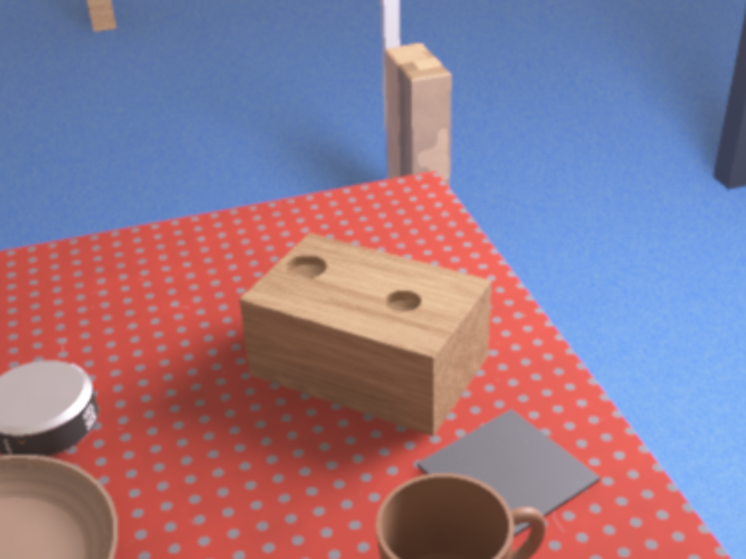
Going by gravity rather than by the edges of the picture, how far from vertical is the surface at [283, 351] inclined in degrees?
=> 0 degrees
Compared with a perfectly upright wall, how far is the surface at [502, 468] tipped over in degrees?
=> 90 degrees
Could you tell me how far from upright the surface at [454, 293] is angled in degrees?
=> 90 degrees
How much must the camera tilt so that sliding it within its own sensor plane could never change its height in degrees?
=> 55 degrees
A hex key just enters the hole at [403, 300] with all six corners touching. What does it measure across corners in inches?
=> 1 inch
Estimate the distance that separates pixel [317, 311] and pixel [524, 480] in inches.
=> 8 inches
